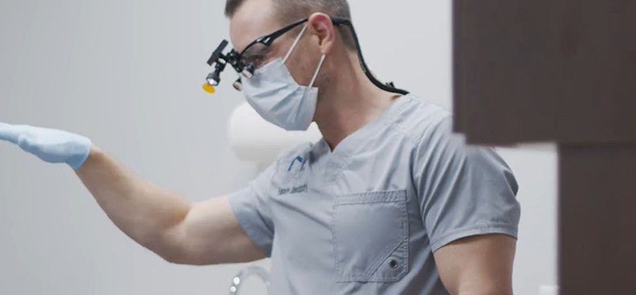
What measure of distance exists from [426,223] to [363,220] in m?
0.13

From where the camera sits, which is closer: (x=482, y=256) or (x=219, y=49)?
(x=482, y=256)

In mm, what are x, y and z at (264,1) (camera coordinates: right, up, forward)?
(-112, 302, 2167)

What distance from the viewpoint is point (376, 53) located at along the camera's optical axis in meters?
3.05

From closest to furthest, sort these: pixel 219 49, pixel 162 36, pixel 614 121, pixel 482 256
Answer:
1. pixel 614 121
2. pixel 482 256
3. pixel 219 49
4. pixel 162 36

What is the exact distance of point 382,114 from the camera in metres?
2.08

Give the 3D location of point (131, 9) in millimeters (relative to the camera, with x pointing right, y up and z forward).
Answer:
(-598, 443, 3350)

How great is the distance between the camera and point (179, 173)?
3.25 metres

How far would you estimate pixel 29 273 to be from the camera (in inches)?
134

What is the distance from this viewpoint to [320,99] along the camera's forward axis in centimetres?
216

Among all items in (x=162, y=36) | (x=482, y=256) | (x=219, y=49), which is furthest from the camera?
(x=162, y=36)

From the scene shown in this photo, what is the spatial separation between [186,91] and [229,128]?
299 mm

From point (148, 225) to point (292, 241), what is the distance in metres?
0.41

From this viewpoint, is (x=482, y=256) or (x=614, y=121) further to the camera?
(x=482, y=256)

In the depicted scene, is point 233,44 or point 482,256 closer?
point 482,256

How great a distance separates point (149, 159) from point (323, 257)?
138 cm

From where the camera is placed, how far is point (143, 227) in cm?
235

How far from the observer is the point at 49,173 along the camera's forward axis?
3413 millimetres

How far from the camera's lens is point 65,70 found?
3.41m

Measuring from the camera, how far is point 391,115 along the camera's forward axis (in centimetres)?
207

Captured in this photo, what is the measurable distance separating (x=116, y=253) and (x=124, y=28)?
722 mm

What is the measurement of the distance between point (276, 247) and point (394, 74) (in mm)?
999

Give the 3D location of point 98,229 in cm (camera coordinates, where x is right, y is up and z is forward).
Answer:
(-71, -26, 333)
